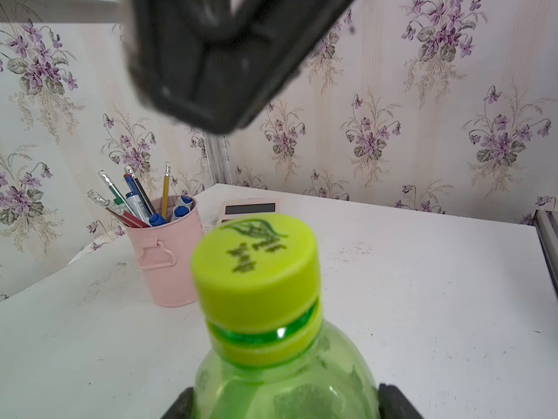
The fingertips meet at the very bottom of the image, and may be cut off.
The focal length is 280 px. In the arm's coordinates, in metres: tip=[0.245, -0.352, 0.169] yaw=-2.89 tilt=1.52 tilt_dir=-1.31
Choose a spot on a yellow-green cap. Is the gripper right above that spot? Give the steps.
Yellow-green cap: pixel (256, 271)
Spot straight below the gripper: (292, 400)
Error right in the picture ≈ -0.005 m
Error up in the picture ≈ -0.006 m (measured parallel to the ground, though from here the point appears above the landing spot)
Picture right, in the arm's axes = (cos(yaw), sin(yaw)) = (cos(-2.89), sin(-2.89)) = (-0.969, -0.249)
Picture up, in the arm's axes = (-sin(yaw), cos(yaw)) = (0.249, -0.969)
Move = error right × picture right + error up × picture up = -0.005 × (-0.969, -0.249) + (-0.006) × (0.249, -0.969) = (0.003, 0.007) m
Target = tip + move = (0.245, -0.352) + (0.003, 0.007) = (0.248, -0.345) m
Length of the move = √(0.003² + 0.007²) = 0.008 m
Lined up (within 0.02 m)? 0.008 < 0.02, so yes
